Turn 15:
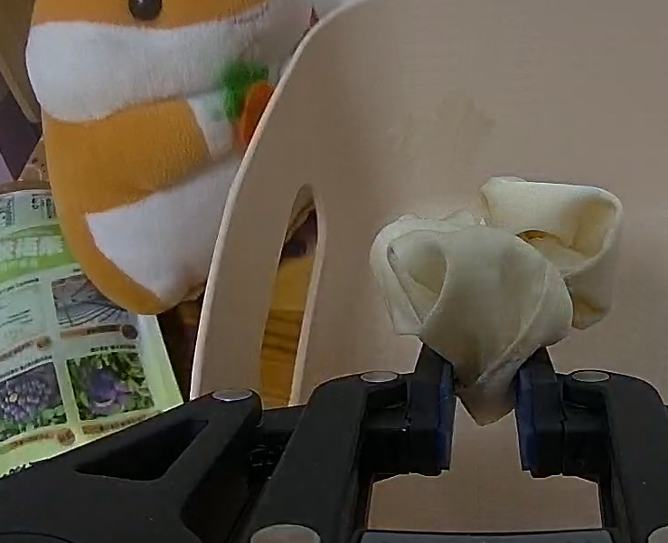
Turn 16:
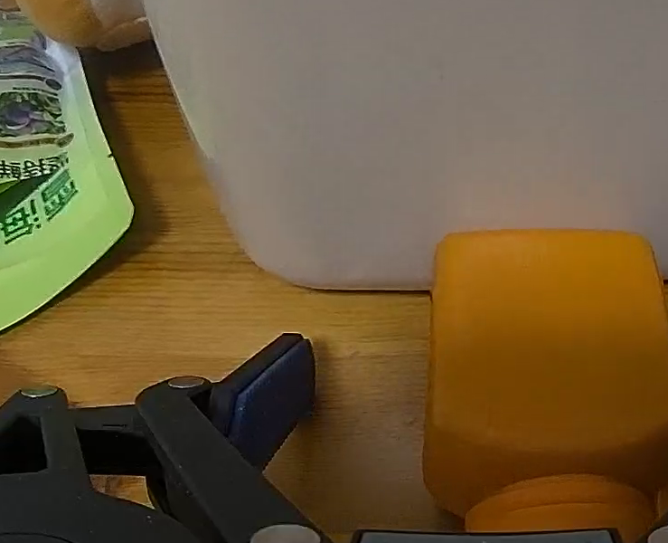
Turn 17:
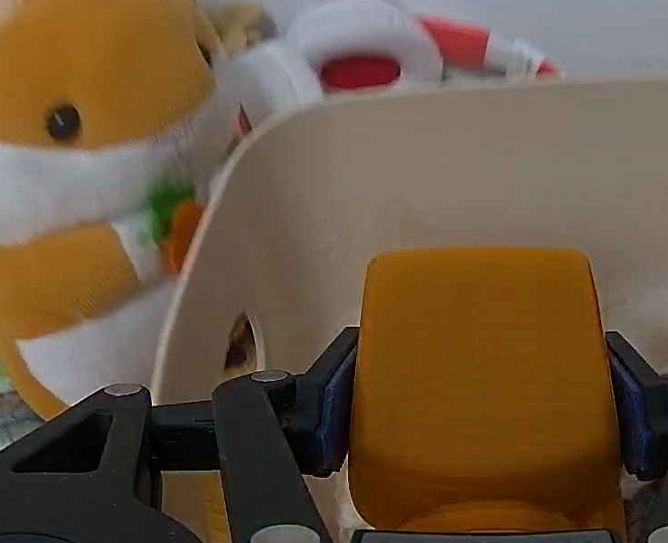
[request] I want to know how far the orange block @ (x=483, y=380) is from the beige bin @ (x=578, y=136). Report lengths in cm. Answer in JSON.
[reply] {"estimate_cm": 14.7}
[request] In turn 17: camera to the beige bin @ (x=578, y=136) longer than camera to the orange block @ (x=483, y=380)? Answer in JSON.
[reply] {"estimate": true}
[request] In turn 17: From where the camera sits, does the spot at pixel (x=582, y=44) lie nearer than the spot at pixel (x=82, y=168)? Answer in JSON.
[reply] {"estimate": false}
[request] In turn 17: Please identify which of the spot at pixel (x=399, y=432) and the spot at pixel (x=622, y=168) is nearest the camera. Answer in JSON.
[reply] {"estimate": "spot at pixel (x=399, y=432)"}
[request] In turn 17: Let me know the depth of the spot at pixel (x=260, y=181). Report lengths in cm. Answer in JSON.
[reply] {"estimate_cm": 22.1}
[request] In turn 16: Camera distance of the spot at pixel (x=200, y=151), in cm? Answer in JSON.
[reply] {"estimate_cm": 16.4}
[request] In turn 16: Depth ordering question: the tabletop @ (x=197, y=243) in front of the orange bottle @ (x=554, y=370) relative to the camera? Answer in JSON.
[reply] {"estimate": false}
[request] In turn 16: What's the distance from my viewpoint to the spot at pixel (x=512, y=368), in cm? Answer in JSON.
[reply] {"estimate_cm": 12.1}
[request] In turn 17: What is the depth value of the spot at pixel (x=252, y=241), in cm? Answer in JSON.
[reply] {"estimate_cm": 22.1}
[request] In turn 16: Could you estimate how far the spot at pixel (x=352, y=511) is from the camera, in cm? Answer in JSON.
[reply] {"estimate_cm": 15.0}
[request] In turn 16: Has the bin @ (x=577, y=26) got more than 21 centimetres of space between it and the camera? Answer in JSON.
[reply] {"estimate": false}
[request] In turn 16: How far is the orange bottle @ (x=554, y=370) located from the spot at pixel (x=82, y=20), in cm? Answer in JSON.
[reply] {"estimate_cm": 21.7}
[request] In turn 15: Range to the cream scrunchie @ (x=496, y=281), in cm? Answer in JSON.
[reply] {"estimate_cm": 12.3}
